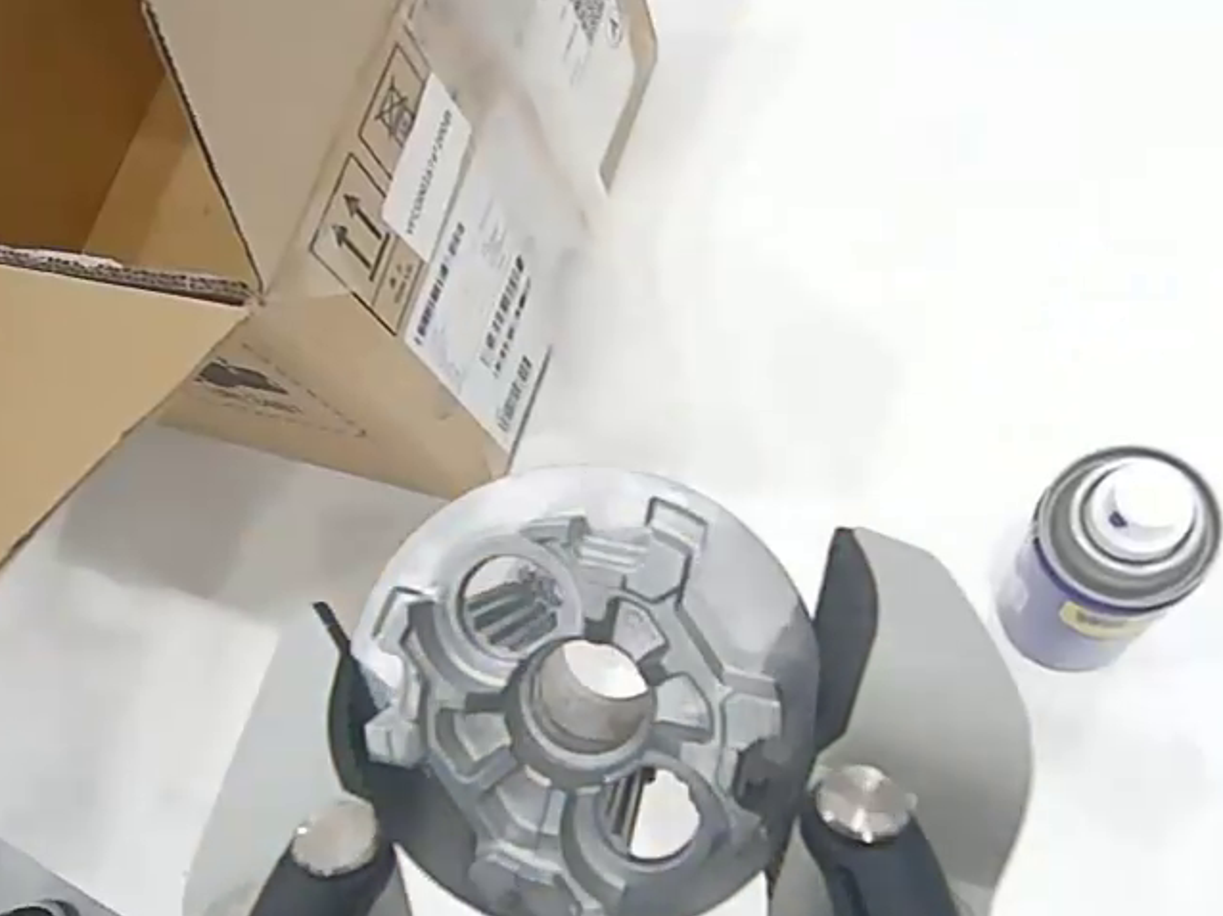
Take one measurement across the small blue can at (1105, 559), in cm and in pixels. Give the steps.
Actual span: about 4.3 cm
Endpoints: (1046, 489), (1155, 618)
Span in the image = sqrt((1155 - 1046)^2 + (618 - 489)^2) = 169 px
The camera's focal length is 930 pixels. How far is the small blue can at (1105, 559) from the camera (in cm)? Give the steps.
Depth = focal length * actual span / span in the image = 930 * 4.3 / 169 = 23.7 cm
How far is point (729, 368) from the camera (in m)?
0.385
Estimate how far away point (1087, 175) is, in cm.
36.0
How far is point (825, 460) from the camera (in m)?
0.363
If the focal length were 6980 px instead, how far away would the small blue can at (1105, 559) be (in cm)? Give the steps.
Depth = focal length * actual span / span in the image = 6980 * 4.3 / 169 = 177.6 cm
